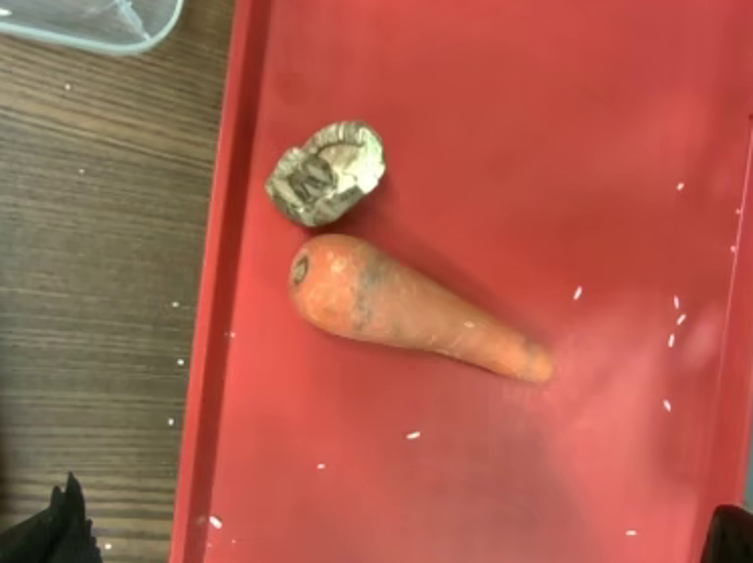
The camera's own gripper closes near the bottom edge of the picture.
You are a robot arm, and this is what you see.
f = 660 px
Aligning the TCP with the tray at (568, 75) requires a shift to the right.
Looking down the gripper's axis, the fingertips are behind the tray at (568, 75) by 253 mm.
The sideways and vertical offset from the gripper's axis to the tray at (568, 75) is 79 mm right and 36 mm up.
